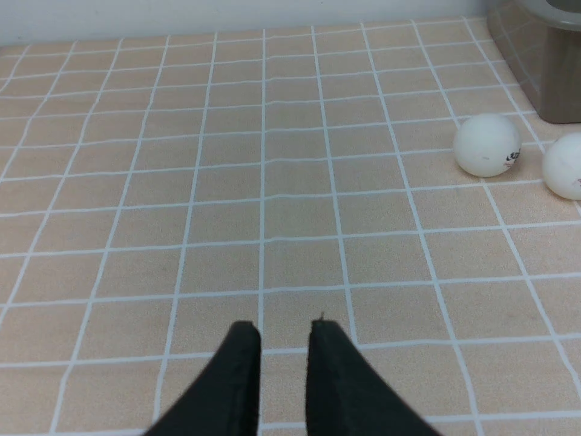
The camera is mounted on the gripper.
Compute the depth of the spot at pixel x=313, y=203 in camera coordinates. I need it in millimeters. 355
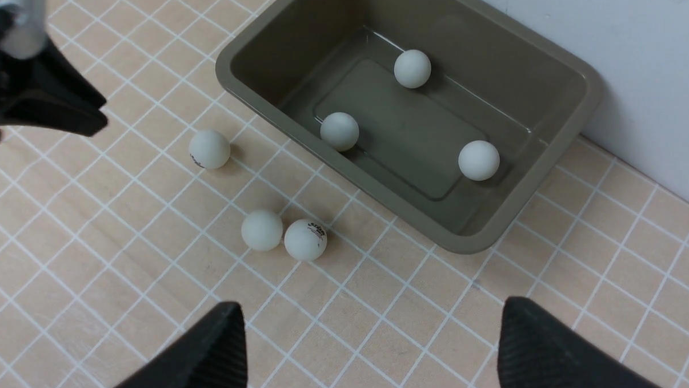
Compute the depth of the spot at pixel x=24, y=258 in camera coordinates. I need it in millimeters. 510
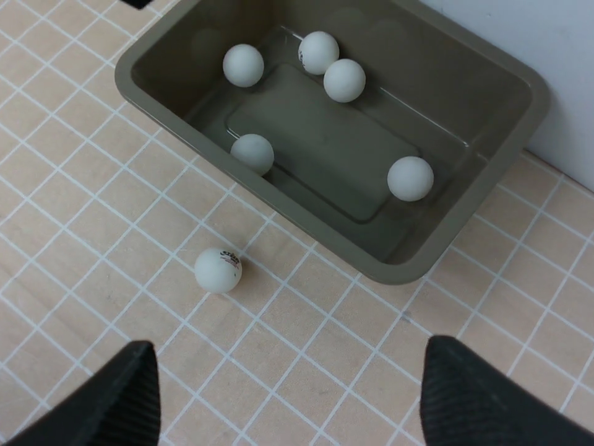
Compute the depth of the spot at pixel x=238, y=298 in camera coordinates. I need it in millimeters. 486
